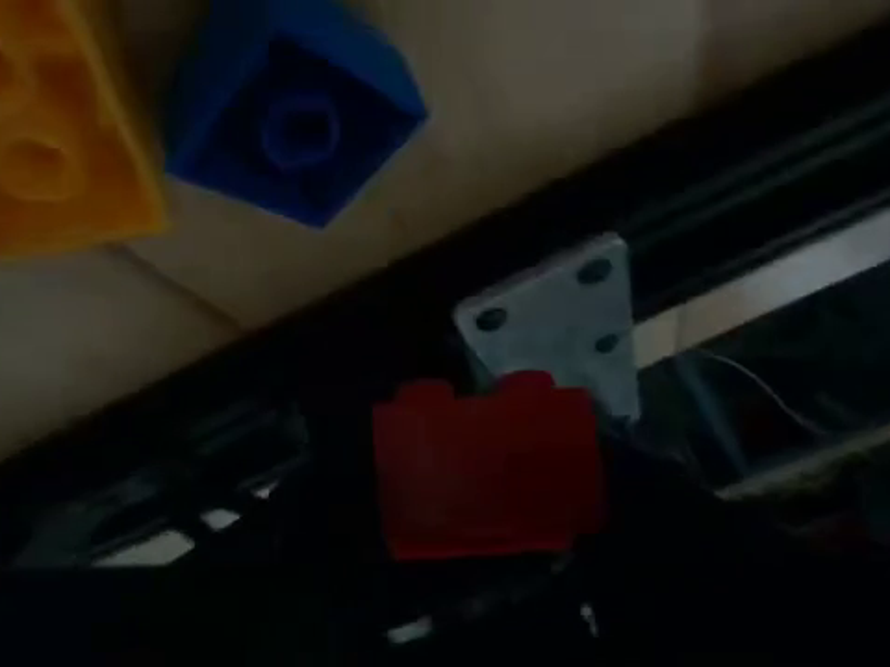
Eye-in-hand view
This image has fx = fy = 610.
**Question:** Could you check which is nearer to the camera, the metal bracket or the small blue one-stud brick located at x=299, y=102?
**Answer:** the small blue one-stud brick

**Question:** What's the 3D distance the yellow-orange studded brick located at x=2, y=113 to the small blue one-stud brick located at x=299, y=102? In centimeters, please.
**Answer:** about 4.0 cm

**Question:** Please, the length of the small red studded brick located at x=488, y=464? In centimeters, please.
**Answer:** about 3.2 cm

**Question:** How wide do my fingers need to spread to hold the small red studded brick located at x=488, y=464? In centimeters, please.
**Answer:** about 2.2 cm

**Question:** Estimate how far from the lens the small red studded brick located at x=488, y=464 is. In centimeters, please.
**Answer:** about 8.5 cm

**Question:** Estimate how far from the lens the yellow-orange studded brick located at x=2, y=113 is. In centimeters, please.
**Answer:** about 7.7 cm

